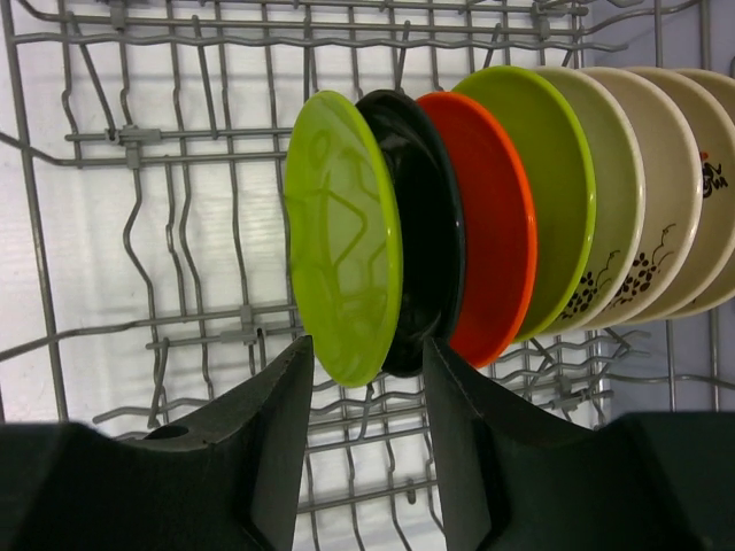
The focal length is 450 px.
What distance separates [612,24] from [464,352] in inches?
11.32

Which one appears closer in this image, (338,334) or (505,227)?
(505,227)

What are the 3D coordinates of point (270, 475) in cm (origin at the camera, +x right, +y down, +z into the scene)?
(-1.9, 3.6, 8.3)

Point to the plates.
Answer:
(540,207)

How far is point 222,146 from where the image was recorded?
0.29 m

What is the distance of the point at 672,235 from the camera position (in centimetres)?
21.6

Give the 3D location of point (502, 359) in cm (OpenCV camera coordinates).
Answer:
(9.7, 6.1, 33.9)

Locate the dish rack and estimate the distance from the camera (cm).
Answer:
(129, 138), 27.0 cm

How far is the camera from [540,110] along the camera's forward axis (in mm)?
206

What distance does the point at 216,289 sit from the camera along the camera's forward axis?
292 millimetres

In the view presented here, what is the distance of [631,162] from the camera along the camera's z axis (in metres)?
0.20

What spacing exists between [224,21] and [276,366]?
25.9 centimetres

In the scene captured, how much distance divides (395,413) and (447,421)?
229mm

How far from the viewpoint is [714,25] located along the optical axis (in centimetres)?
29.7

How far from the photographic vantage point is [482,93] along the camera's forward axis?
0.24 m

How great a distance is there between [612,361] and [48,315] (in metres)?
0.40

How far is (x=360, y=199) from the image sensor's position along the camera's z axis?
0.625 ft

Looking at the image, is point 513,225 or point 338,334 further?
point 338,334

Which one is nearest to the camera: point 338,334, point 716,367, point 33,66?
point 338,334
